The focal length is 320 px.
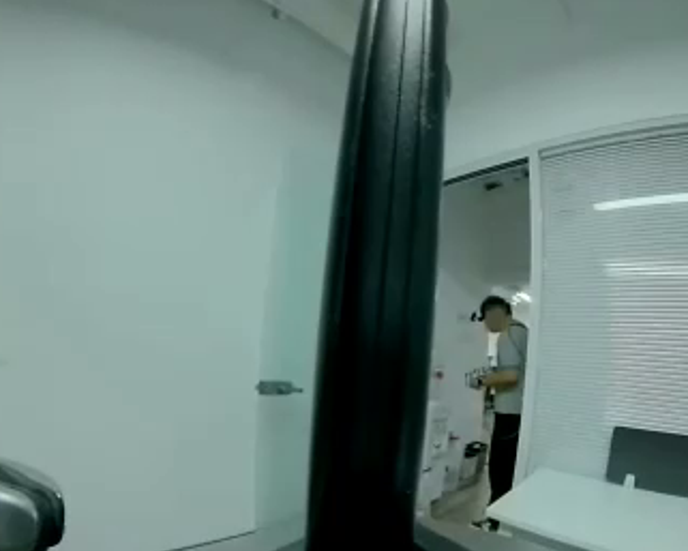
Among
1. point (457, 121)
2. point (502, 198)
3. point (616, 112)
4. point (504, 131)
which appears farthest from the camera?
point (502, 198)

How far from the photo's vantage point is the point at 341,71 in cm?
210.1

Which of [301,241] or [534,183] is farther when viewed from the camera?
[301,241]

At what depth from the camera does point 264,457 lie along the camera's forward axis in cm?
140.2

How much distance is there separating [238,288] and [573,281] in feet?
4.847

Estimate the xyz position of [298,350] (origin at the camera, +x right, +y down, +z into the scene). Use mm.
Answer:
(-233, 374, 1617)

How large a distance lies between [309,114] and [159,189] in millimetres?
964

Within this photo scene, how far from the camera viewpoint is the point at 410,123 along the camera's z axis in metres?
0.079

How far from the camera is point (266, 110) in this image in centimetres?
172.9

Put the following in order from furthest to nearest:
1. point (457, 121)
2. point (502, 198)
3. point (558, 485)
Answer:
1. point (502, 198)
2. point (457, 121)
3. point (558, 485)

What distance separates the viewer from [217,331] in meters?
1.405

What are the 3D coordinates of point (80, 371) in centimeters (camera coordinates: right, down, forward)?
(-102.6, 31.4, 105.2)

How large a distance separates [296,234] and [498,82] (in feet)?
4.773

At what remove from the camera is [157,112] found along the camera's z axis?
1.391 metres

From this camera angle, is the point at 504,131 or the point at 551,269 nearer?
the point at 551,269

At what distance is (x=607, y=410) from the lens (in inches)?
36.78

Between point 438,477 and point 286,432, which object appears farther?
point 438,477

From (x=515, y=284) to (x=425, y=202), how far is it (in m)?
2.871

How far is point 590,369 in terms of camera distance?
1031 mm

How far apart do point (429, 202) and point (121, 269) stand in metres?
1.465

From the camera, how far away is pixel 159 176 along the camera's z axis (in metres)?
1.368

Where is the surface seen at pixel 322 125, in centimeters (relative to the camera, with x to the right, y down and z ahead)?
(-13.5, -89.5, 193.8)

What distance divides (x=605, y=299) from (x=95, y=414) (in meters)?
2.078
